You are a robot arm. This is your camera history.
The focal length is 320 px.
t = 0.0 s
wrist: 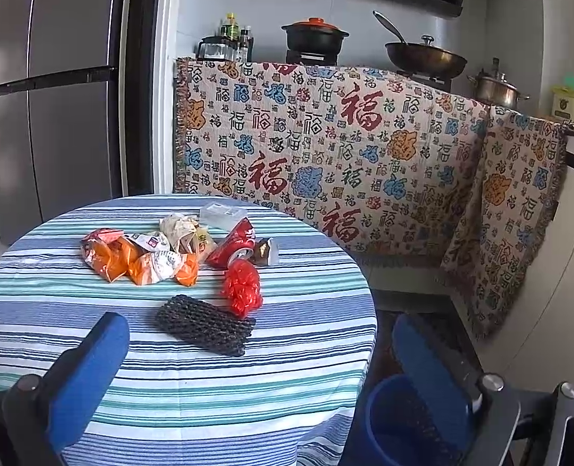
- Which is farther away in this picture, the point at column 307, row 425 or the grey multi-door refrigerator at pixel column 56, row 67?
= grey multi-door refrigerator at pixel column 56, row 67
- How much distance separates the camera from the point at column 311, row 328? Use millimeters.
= 410
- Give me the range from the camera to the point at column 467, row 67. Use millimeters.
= 1293
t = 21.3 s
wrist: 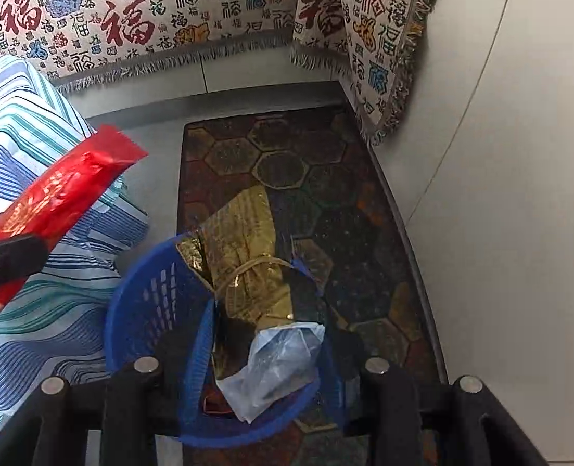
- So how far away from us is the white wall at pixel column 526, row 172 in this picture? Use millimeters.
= 257
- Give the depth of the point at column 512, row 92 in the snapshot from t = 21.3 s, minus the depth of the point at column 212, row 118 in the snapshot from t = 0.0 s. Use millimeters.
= -632
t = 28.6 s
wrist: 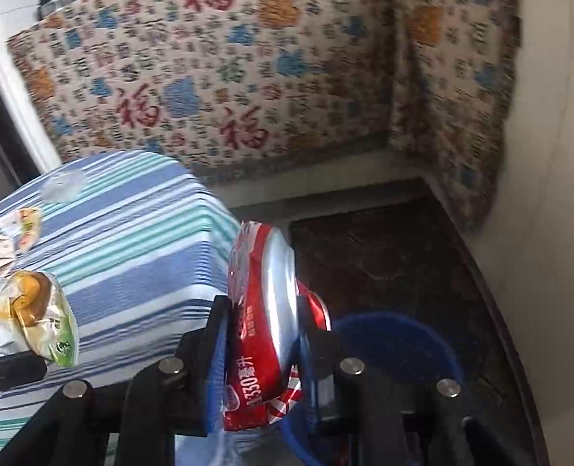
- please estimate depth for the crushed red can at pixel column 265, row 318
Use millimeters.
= 95
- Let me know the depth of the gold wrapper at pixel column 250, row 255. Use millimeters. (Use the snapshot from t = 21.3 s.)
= 125
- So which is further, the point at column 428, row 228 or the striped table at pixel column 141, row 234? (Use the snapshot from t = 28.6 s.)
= point at column 428, row 228
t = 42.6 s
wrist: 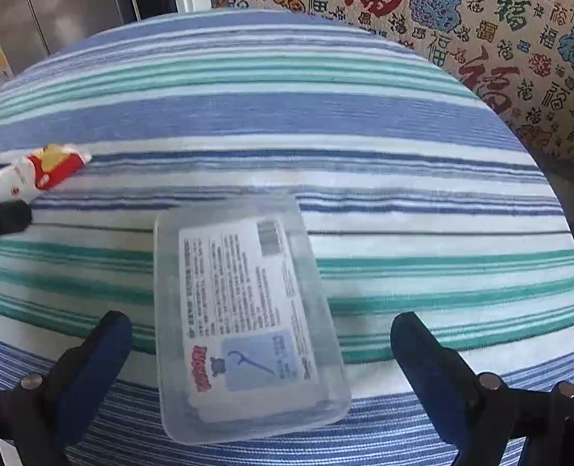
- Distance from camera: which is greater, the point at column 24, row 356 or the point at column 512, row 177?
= point at column 512, row 177
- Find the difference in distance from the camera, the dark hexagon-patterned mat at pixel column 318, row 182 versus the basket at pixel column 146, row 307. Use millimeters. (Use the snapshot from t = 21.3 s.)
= 356
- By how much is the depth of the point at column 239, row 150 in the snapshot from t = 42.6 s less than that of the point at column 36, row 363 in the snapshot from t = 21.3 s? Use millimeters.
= 57
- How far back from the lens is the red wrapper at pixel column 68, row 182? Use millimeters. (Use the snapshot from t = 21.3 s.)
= 172
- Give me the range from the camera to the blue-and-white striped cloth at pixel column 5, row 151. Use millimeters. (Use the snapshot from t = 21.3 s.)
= 199
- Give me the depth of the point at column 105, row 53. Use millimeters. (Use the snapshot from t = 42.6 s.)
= 272
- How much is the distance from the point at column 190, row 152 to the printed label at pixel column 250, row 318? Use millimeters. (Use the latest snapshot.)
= 104
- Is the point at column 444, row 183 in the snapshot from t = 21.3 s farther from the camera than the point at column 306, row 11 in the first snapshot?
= Nope.
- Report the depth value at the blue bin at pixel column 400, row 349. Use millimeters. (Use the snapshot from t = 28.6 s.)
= 486
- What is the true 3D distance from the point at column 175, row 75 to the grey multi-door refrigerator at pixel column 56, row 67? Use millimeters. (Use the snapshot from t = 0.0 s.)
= 439
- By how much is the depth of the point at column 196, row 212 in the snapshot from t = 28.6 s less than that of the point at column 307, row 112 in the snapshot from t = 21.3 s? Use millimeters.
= 506
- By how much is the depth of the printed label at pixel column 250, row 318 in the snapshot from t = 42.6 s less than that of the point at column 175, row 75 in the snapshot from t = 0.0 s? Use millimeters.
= 697
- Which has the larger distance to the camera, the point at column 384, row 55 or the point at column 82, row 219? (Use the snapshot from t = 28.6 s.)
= point at column 384, row 55
